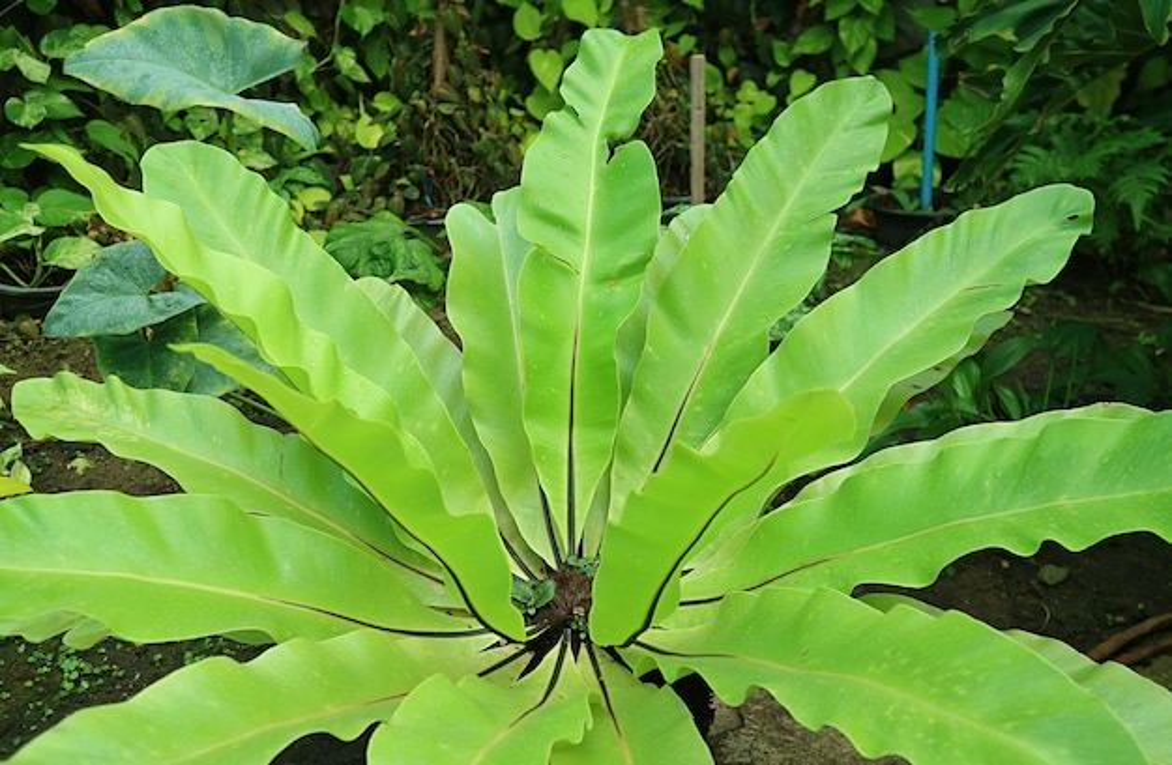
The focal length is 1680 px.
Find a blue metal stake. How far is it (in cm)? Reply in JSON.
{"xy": [929, 126], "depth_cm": 452.4}
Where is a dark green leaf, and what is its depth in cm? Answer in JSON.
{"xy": [117, 296], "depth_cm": 225.8}
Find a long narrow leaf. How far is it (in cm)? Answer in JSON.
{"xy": [585, 266], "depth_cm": 204.8}
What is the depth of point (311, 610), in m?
1.831
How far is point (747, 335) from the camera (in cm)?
204.8
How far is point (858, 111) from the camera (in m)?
2.110
